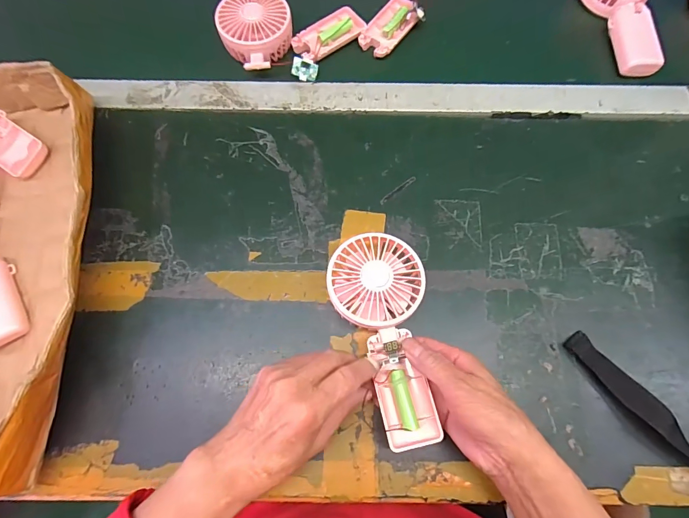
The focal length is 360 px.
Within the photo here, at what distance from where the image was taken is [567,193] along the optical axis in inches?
15.99

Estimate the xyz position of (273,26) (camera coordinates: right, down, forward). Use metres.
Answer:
(-0.082, -0.270, 0.420)

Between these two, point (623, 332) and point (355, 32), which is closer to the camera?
point (623, 332)

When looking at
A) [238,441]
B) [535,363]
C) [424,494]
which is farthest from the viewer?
[535,363]

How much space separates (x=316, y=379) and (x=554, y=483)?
0.177 meters

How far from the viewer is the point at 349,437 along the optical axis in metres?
0.321

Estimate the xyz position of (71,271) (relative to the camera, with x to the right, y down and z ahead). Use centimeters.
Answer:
(-23.5, 1.1, 31.1)

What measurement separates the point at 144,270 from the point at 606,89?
55.4 cm

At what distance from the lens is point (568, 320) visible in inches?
14.00

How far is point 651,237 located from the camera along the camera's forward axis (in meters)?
0.383

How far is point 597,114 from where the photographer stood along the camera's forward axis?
425mm

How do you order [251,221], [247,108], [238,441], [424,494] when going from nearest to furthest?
1. [238,441]
2. [424,494]
3. [251,221]
4. [247,108]

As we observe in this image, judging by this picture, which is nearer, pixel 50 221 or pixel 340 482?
pixel 340 482

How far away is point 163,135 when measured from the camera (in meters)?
0.416

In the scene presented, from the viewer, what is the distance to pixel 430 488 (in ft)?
1.007

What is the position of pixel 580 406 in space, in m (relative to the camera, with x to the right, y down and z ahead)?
(0.216, 0.135, 0.330)

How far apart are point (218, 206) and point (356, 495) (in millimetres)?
308

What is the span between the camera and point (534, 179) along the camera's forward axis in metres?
0.407

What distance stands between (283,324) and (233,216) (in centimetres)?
13.0

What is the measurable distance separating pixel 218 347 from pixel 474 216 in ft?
0.974

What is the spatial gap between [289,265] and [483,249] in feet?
0.671

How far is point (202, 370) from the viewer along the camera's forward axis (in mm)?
336

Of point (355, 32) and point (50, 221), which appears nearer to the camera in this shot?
point (50, 221)
